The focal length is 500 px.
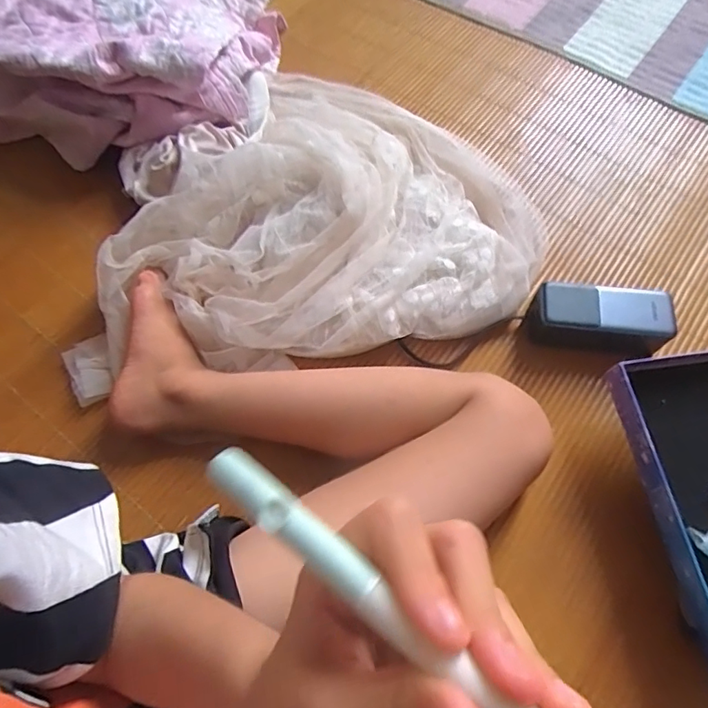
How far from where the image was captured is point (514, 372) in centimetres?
53.2

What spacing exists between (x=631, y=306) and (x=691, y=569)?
0.243 m

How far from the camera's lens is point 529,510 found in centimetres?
47.7

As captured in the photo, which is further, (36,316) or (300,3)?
(300,3)

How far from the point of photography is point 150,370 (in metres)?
0.480

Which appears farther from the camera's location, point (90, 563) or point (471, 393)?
point (471, 393)

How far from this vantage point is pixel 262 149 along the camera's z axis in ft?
1.776

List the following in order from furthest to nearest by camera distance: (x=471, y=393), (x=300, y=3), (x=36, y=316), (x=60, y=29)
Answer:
(x=300, y=3) → (x=60, y=29) → (x=36, y=316) → (x=471, y=393)

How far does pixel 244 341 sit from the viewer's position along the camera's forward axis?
505 mm

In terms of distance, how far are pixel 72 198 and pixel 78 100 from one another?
4.67 inches

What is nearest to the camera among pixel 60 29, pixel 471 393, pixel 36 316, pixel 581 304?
pixel 471 393

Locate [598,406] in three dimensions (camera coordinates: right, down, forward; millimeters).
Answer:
(251, 54, 511)

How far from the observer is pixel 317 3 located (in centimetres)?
84.4

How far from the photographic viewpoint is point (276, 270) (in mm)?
511

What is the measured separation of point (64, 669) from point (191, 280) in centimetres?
36.7

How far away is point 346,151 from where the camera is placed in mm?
580

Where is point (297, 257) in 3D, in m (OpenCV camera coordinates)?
(-0.058, -0.099, 0.512)

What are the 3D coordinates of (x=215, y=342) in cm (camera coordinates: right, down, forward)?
(-14.3, -1.2, 51.2)

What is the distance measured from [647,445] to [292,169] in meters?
0.440

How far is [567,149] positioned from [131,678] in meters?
0.716

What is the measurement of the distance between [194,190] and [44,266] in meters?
0.218

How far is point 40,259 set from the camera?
60.5 cm

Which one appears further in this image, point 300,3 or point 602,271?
point 300,3
